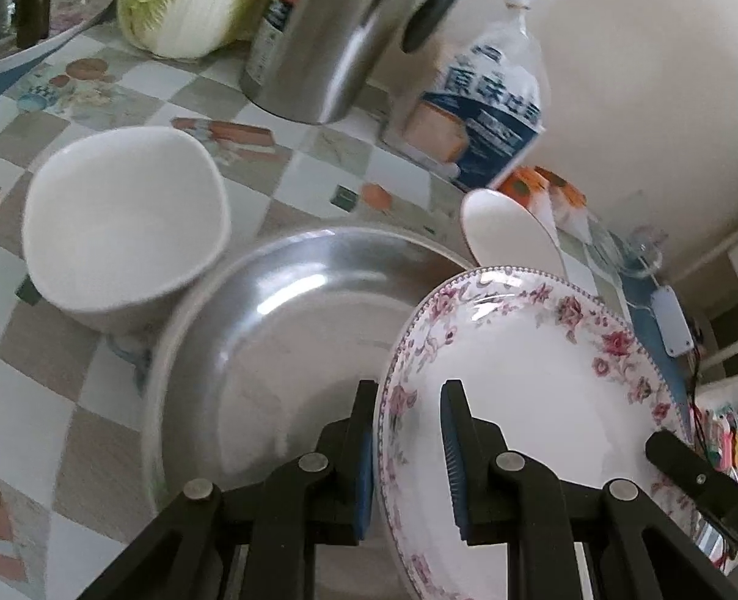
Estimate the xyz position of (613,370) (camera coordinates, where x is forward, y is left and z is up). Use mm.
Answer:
(169, -131, -39)

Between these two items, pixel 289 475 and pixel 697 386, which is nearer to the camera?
pixel 289 475

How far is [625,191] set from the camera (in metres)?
0.497

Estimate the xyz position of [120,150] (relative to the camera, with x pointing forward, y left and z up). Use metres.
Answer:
(0.168, 0.146, 0.084)

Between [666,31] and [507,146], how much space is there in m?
0.317

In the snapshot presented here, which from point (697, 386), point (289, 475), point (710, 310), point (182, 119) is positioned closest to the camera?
point (289, 475)

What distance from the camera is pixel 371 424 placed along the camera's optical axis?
0.098 metres

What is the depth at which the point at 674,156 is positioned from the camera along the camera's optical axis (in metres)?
0.417

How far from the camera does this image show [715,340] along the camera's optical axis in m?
0.675

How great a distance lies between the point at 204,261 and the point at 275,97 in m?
0.227

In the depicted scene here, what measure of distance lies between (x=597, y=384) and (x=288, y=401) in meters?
0.161

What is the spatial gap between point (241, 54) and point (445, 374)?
1.354 feet

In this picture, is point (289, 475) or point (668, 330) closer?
point (289, 475)

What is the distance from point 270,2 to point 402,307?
28.4 cm

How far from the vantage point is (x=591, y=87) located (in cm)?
37.5

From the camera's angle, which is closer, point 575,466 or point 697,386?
point 575,466

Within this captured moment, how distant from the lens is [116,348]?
17.5cm

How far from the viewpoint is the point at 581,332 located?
0.172 metres

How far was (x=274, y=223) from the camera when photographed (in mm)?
260

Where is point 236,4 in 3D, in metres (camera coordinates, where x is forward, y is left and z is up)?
(0.249, 0.131, 0.268)

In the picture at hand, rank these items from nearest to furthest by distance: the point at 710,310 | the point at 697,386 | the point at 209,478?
the point at 209,478
the point at 697,386
the point at 710,310

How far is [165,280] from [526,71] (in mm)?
336

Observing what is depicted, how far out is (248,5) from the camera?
263 mm
